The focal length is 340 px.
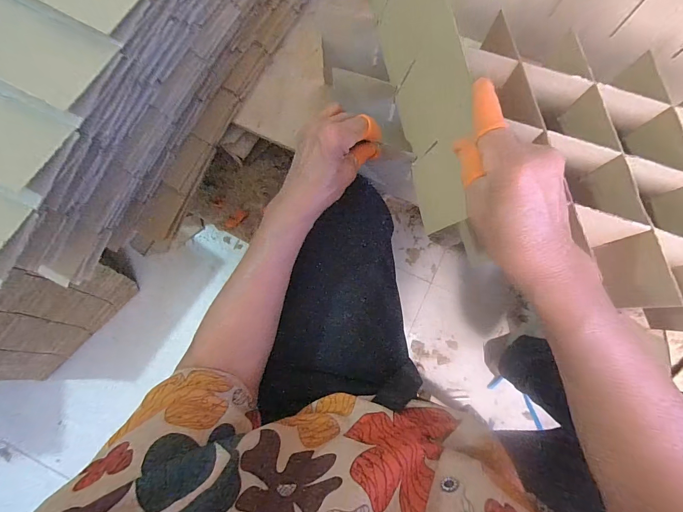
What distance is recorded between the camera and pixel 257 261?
330 mm

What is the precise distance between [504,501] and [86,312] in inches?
34.40

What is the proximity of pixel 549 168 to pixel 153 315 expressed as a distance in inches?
38.16

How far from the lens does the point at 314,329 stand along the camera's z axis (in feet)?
1.255

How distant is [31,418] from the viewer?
0.790 meters

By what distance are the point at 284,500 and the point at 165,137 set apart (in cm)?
43.6

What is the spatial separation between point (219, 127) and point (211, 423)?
41.0cm

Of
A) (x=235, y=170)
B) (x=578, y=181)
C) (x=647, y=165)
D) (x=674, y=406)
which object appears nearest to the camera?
(x=674, y=406)

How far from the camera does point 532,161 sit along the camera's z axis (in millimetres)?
203

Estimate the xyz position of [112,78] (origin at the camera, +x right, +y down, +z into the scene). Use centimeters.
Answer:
(-21.7, -16.8, 31.9)

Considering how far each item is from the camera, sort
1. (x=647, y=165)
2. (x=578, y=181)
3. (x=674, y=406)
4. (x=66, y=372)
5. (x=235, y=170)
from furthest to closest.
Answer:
(x=66, y=372) > (x=235, y=170) > (x=578, y=181) > (x=647, y=165) > (x=674, y=406)

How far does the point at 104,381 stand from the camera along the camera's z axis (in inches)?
34.92

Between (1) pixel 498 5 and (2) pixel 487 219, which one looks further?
(1) pixel 498 5

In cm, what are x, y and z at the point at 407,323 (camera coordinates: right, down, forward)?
(15.6, 16.0, 79.5)

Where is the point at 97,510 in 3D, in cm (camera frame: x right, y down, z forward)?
(-12.3, 12.8, 16.9)

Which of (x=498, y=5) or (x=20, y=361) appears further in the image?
(x=20, y=361)

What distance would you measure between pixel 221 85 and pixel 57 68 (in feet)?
0.648

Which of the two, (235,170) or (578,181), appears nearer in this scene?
(578,181)

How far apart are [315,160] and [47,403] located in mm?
932

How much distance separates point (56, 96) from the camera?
1.403 feet

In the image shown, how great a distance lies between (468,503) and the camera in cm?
23.1

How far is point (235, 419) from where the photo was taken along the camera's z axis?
277 millimetres

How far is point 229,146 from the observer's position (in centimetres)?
52.5
